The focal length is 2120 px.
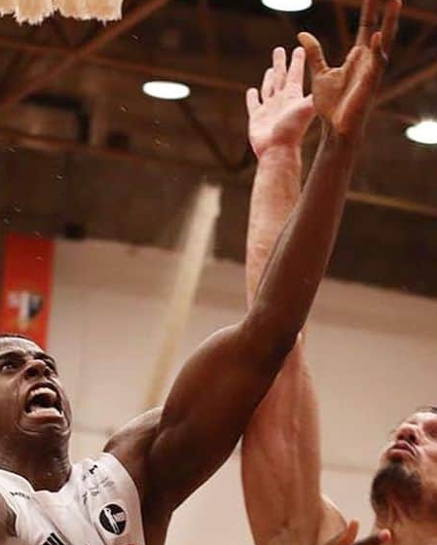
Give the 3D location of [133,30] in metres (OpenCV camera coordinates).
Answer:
(-0.70, -2.01, 17.75)

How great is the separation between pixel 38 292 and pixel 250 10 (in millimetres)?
3089

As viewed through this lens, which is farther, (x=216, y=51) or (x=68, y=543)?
(x=216, y=51)

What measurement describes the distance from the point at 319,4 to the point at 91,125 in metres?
2.23

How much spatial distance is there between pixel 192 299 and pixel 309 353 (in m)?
1.20

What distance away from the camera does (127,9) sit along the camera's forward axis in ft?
55.2

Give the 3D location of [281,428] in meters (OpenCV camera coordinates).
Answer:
(0.14, 0.34, 4.61)

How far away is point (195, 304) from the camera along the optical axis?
1848cm

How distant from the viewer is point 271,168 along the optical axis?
478 cm

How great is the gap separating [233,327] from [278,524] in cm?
52

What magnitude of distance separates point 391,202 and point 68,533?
585 inches

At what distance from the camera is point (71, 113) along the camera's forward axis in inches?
731

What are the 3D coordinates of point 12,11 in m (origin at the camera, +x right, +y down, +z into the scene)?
(-0.59, -0.75, 6.15)

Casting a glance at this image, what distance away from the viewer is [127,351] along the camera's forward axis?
18.2m

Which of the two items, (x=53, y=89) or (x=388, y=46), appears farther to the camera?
(x=53, y=89)

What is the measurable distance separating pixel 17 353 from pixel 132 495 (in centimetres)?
41

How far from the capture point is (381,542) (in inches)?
132

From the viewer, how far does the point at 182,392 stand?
4.36 metres

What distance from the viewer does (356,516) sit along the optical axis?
18.4 m

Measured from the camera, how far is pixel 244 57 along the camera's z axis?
1844 cm

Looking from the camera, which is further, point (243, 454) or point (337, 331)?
point (337, 331)
